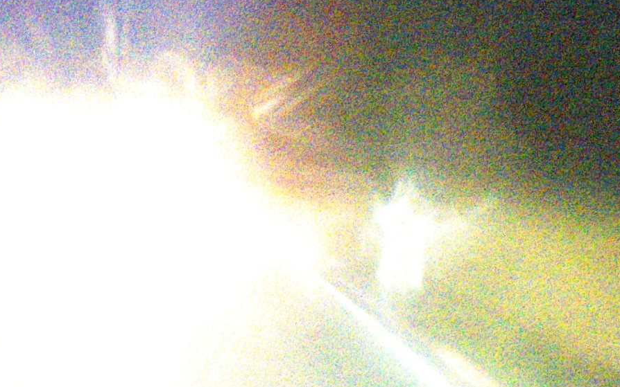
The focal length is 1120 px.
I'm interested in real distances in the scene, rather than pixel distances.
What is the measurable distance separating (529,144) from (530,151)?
6.4 inches

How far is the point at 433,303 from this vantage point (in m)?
13.1

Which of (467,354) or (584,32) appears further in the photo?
(584,32)

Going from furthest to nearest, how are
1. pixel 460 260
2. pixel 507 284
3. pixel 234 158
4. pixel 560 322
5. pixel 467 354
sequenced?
1. pixel 234 158
2. pixel 460 260
3. pixel 507 284
4. pixel 560 322
5. pixel 467 354

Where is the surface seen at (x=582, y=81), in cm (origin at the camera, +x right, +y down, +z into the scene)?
(558, -220, 2326)

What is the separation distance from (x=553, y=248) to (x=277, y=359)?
6.53 metres

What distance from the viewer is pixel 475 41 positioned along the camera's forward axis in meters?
27.6

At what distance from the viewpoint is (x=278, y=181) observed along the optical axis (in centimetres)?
2377

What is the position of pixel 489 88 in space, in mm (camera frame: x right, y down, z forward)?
(4299, -2406, 27002)

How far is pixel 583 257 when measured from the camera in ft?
46.5

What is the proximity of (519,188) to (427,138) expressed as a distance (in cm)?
1390

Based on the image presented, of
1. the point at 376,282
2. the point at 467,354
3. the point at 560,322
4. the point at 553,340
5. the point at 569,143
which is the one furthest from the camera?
the point at 569,143

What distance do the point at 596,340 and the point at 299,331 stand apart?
300 centimetres

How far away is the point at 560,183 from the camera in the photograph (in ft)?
70.0

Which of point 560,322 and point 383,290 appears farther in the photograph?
point 383,290

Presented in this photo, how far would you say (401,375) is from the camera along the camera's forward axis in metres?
9.44

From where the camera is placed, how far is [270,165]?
23419 millimetres

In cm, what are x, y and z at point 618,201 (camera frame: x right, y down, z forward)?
(463, 11, 1709)

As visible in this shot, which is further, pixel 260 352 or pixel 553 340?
pixel 553 340

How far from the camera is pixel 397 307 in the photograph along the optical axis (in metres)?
13.2

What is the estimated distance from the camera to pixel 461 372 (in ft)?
29.6

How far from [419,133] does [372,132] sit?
879 cm

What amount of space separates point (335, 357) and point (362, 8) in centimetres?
2714
